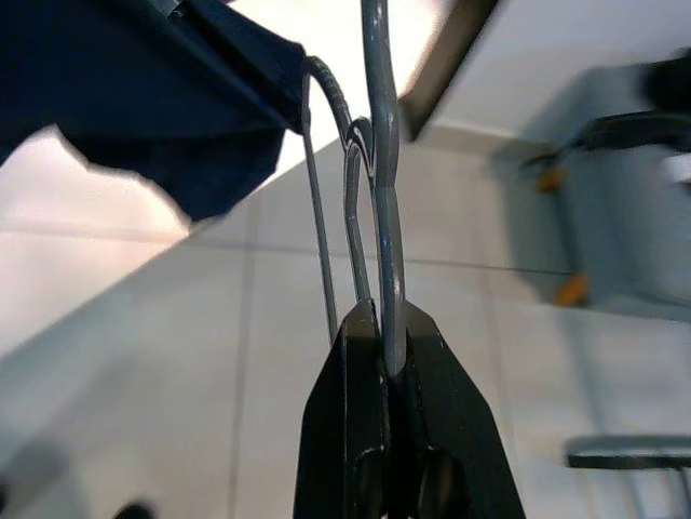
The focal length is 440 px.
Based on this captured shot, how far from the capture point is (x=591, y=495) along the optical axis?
0.841m

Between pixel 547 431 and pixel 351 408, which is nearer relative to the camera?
pixel 351 408

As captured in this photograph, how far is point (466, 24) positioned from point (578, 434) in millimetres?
843

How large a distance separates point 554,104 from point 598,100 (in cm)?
10.1

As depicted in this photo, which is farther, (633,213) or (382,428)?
(633,213)

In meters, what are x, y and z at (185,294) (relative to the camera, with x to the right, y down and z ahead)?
(-0.304, 0.081, 0.836)

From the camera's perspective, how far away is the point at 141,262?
84.1cm

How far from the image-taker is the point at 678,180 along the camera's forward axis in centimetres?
77.2

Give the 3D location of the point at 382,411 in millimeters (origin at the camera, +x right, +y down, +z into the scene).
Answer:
(6, 24, 65)

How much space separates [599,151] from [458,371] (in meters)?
0.932

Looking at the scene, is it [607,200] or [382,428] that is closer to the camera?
[382,428]

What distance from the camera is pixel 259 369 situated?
2.670 feet

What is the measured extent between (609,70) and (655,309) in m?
0.474

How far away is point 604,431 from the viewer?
2.941 feet

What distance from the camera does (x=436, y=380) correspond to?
72 mm

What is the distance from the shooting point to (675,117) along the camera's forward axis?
2.497ft

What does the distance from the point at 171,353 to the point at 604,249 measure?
852 millimetres

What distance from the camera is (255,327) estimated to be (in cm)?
83.8

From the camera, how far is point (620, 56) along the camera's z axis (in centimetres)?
85.2

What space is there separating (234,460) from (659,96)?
39.88 inches

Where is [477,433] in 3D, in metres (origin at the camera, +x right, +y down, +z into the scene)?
(0.021, 0.028, 0.068)
